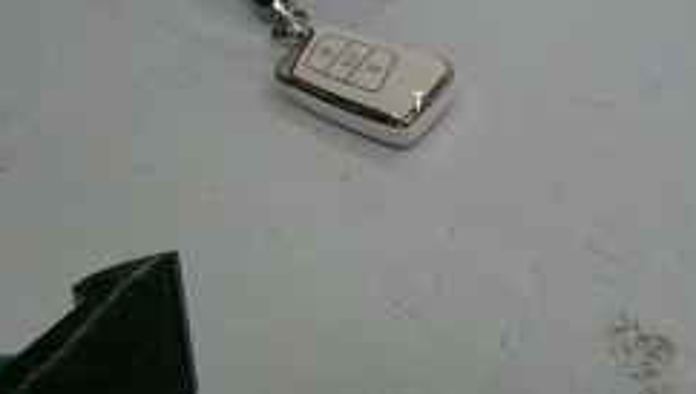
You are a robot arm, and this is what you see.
The point at (x=628, y=386) has a depth from the camera of 148 millimetres.
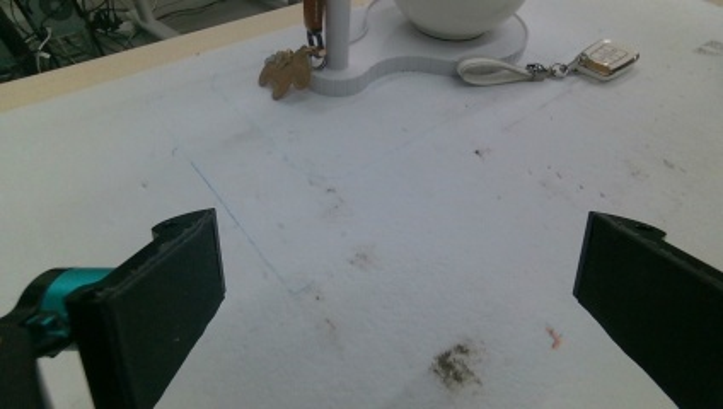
The point at (x=459, y=247) has a depth from the camera of 222 millimetres.
